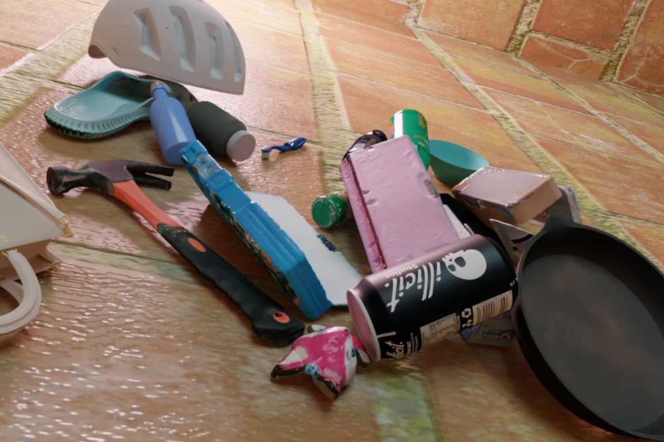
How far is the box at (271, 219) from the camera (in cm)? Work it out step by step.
Edge pixels: (198, 141), (341, 306)
Physical size across the view ≈ 24.1 cm
Size in the image = √((341 − 198)² + (306 − 141)²) = 218 px
Focal length ≈ 610 px
Distance = focal length × physical size ÷ size in the image = 610 × 24.1 ÷ 218 = 67.4 cm
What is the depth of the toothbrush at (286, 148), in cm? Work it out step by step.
Edge pixels: (261, 154), (306, 140)
Physical size across the view ≈ 7.4 cm
Size in the image = √((306 − 261)² + (154 − 140)²) = 47 px
Distance = focal length × physical size ÷ size in the image = 610 × 7.4 ÷ 47 = 96.0 cm
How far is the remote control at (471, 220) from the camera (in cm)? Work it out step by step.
Edge pixels: (443, 193), (503, 247)
Physical size across the view ≈ 12.0 cm
Size in the image = √((503 − 443)² + (247 − 193)²) = 81 px
Distance = focal length × physical size ÷ size in the image = 610 × 12.0 ÷ 81 = 90.4 cm
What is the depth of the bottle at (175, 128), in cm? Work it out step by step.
Edge pixels: (154, 82), (182, 164)
Physical size across the view ≈ 11.8 cm
Size in the image = √((182 − 154)² + (164 − 82)²) = 87 px
Distance = focal length × physical size ÷ size in the image = 610 × 11.8 ÷ 87 = 82.7 cm
